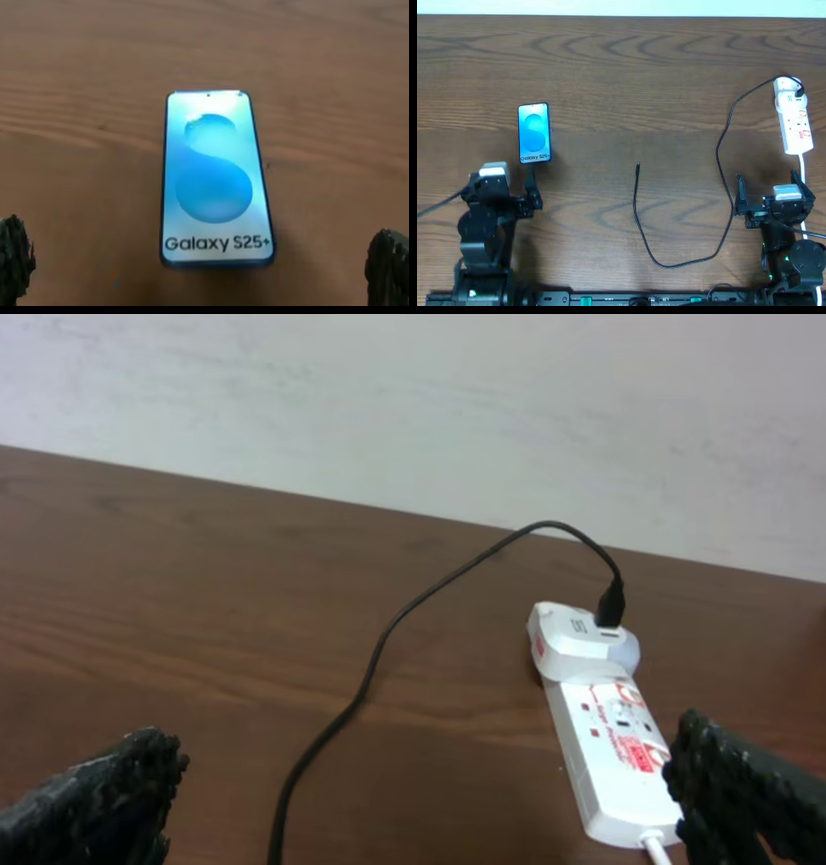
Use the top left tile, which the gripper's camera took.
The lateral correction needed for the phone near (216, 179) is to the right.
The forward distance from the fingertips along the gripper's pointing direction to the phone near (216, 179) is 0.17 metres.
